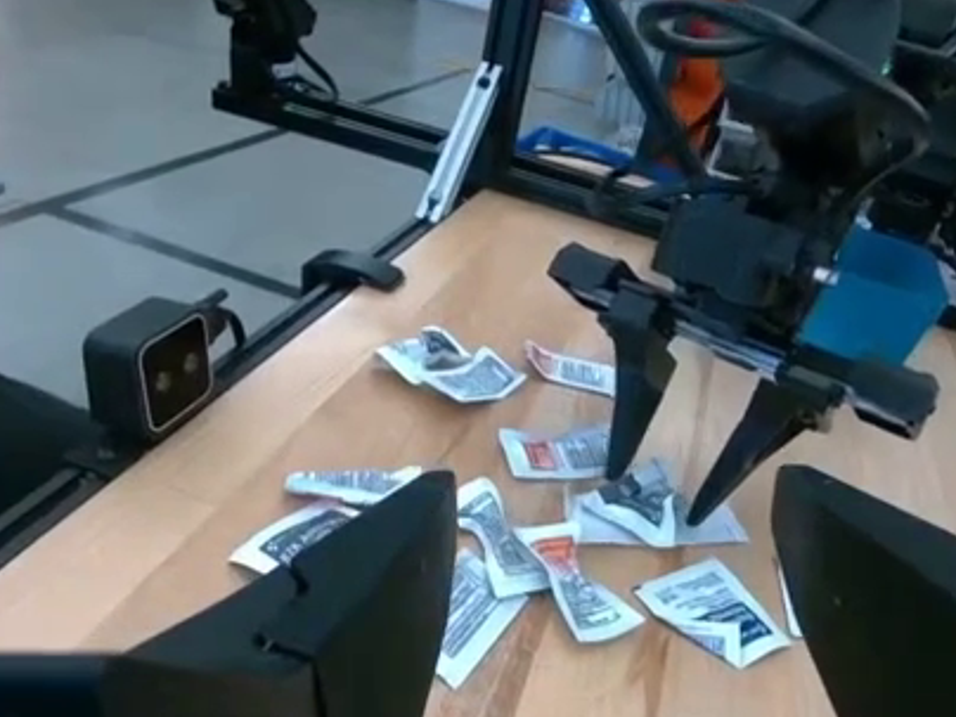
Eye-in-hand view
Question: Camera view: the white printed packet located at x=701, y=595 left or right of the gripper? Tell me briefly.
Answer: Should be right.

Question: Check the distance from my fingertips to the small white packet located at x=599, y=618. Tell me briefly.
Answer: Close to 0.205 m.

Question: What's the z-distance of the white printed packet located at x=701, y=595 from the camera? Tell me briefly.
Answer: Close to 0.323 m.

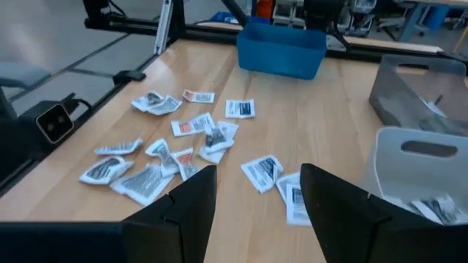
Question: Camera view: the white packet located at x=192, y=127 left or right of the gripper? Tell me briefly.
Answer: Should be left.

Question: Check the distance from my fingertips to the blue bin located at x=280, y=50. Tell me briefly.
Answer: Close to 0.413 m.

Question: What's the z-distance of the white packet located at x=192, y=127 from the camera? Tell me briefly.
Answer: Close to 0.367 m.

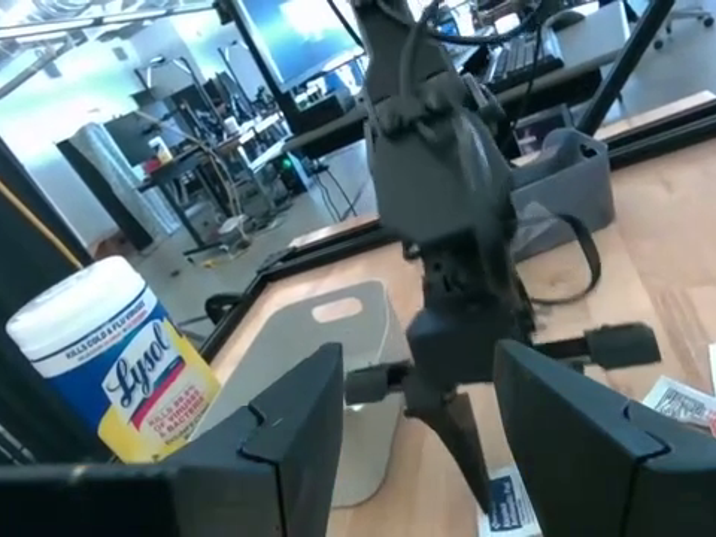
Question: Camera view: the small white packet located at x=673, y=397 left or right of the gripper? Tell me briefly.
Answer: Should be right.

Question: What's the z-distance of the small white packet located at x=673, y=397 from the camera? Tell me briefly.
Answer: Close to 0.304 m.

